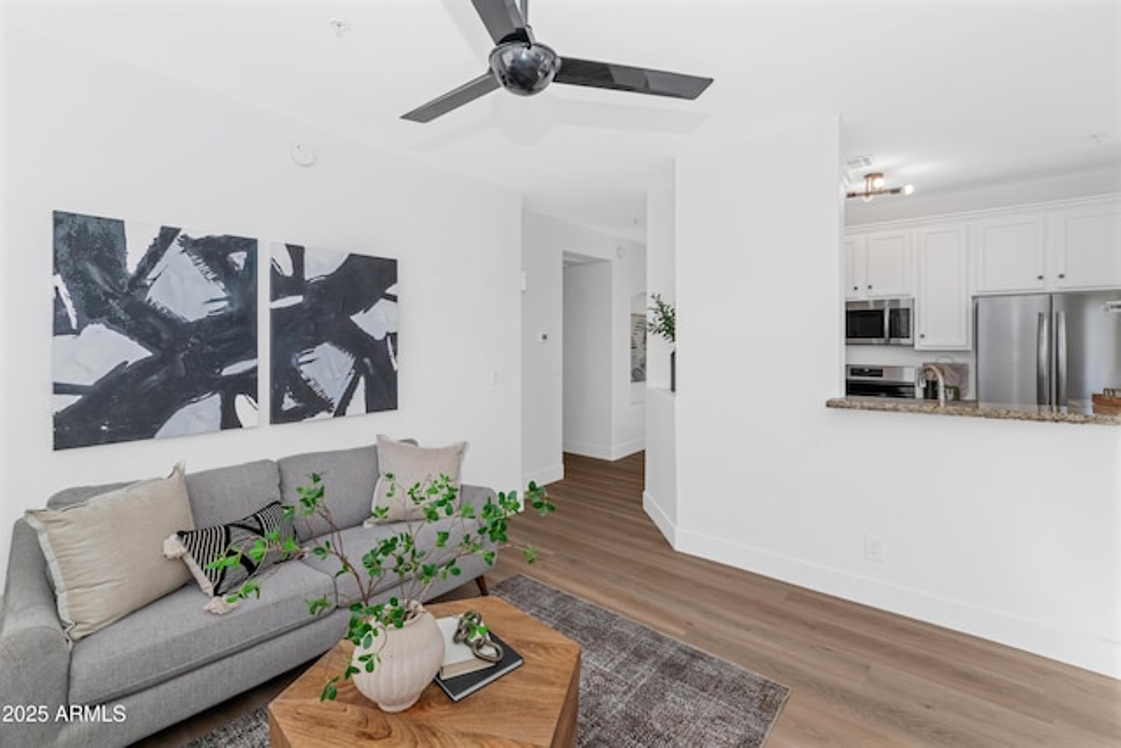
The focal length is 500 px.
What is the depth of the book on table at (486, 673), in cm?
141.5
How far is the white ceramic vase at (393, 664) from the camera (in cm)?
124.4
